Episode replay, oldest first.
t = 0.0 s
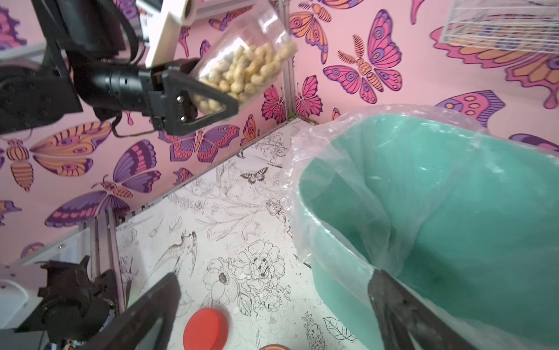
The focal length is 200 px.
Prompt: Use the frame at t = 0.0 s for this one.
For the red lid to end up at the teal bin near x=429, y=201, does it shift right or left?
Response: Right

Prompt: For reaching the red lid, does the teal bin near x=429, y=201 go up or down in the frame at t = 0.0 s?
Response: Down

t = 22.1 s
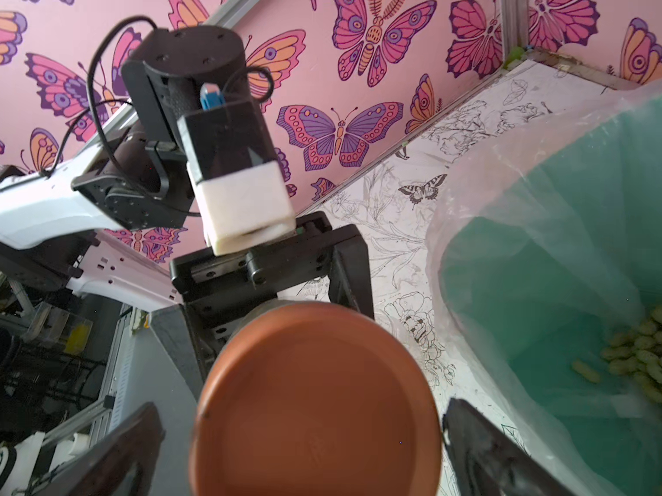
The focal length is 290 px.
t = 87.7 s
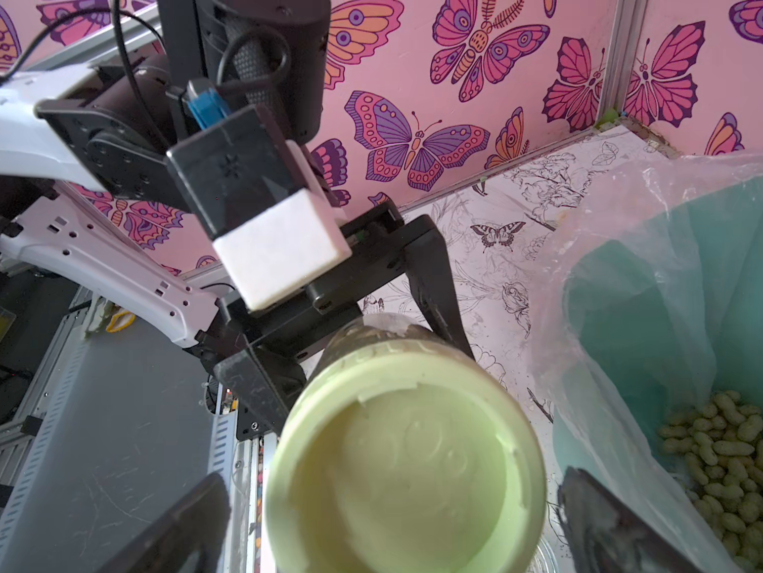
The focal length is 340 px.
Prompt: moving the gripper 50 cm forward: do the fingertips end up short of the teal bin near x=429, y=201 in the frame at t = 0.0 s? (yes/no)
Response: No

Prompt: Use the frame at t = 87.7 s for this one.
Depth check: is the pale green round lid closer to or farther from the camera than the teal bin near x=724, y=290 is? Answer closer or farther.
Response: Closer

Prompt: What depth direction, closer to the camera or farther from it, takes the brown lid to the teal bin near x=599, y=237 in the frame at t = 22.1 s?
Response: Farther

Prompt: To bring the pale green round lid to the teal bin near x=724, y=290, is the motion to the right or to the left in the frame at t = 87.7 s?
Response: Right

